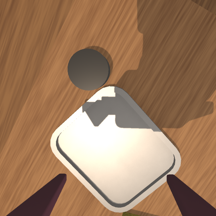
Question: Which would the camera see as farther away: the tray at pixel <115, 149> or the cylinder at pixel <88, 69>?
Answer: tray

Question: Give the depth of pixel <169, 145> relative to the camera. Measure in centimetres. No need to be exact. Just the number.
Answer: 24

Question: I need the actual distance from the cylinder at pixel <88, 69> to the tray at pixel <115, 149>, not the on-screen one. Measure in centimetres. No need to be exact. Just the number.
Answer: 11

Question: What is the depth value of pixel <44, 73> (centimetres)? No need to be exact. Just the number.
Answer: 25

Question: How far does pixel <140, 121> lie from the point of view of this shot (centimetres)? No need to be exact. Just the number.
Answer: 25

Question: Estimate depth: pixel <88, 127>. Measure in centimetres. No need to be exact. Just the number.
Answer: 26

